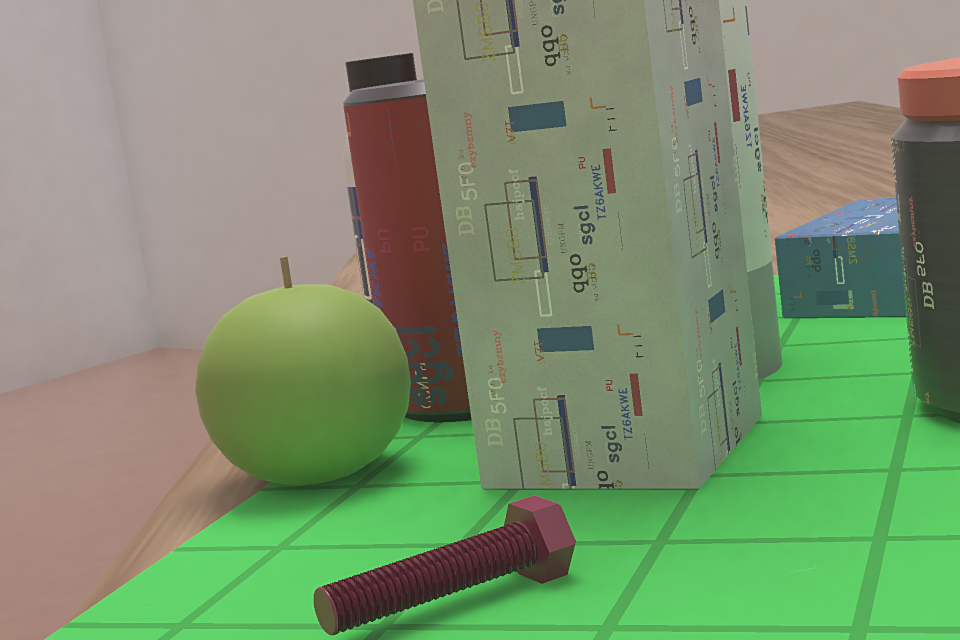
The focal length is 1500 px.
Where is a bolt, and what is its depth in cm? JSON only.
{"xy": [454, 567], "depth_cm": 35.7}
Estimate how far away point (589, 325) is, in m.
0.43
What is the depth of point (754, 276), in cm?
53.8
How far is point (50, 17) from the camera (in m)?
4.35
